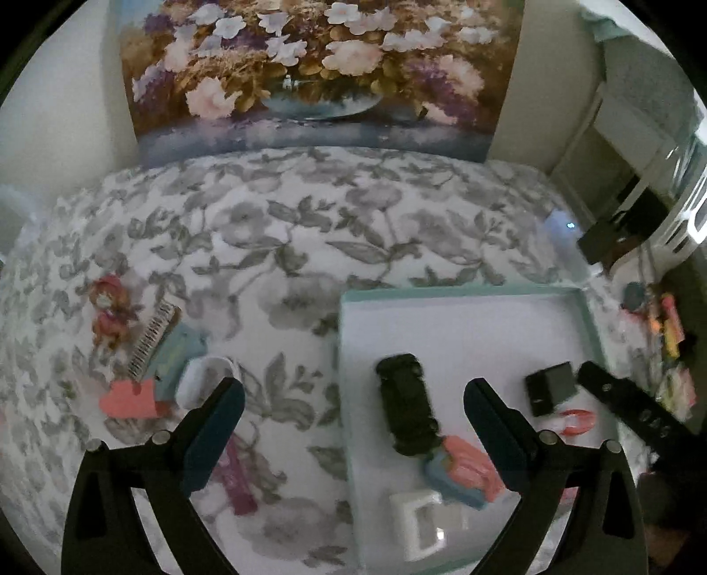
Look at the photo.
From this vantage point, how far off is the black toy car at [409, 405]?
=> about 7.0 inches
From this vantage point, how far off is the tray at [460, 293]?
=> about 9.0 inches
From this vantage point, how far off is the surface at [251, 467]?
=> about 6.7 inches
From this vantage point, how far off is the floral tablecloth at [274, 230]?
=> about 10.7 inches
